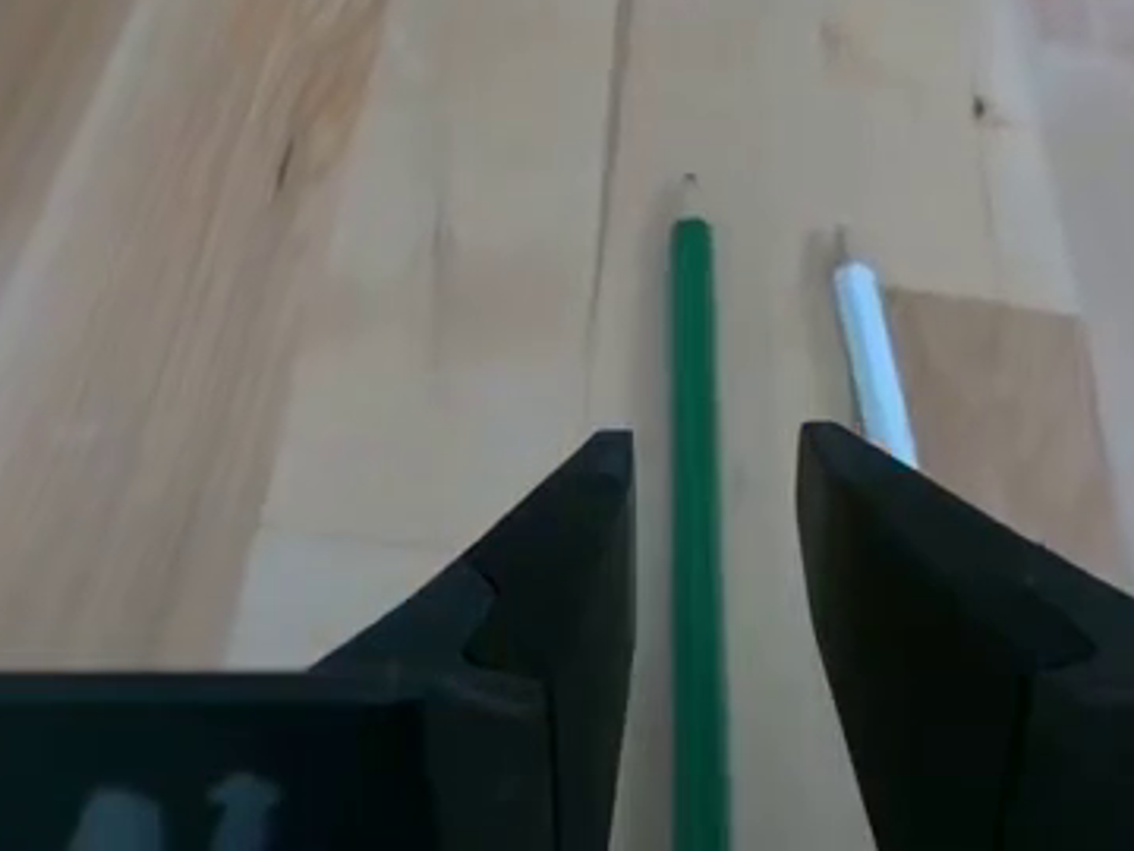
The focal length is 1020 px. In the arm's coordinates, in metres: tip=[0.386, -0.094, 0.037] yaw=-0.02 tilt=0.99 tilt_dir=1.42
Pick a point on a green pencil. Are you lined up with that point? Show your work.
Green pencil: pixel (691, 474)
Where the gripper would land if it went straight down: (632, 598)
Gap right in the picture ~ 0.009 m
Gap up in the picture ~ 0.018 m
Picture right, in the arm's axes = (cos(yaw), sin(yaw)) = (cos(-0.02), sin(-0.02)) = (1.000, -0.020)
Picture up, in the arm's axes = (-sin(yaw), cos(yaw)) = (0.020, 1.000)
Move = gap right * picture right + gap up * picture up = 0.009 * (1.000, -0.020) + 0.018 * (0.020, 1.000) = (0.009, 0.018) m
New position = tip + move = (0.386, -0.094) + (0.009, 0.018) = (0.395, -0.076) m
Length of the move = sqrt(0.009**2 + 0.018**2) = 0.02012 m
Lined up (within 0.02 m)? 0.02012 >= 0.02, so no
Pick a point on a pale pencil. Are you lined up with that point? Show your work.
Pale pencil: pixel (867, 360)
Where the gripper would land if it went straight down: (632, 598)
Gap right in the picture ~ 0.038 m
Gap up in the picture ~ 0.040 m
Picture right, in the arm's axes = (cos(yaw), sin(yaw)) = (cos(-0.02), sin(-0.02)) = (1.000, -0.020)
Picture up, in the arm's axes = (-sin(yaw), cos(yaw)) = (0.020, 1.000)
Move = gap right * picture right + gap up * picture up = 0.038 * (1.000, -0.020) + 0.040 * (0.020, 1.000) = (0.039, 0.039) m
New position = tip + move = (0.386, -0.094) + (0.039, 0.039) = (0.425, -0.055) m
Length of the move = sqrt(0.039**2 + 0.039**2) = 0.055 m
Lined up (within 0.02 m)? 0.055 >= 0.02, so no
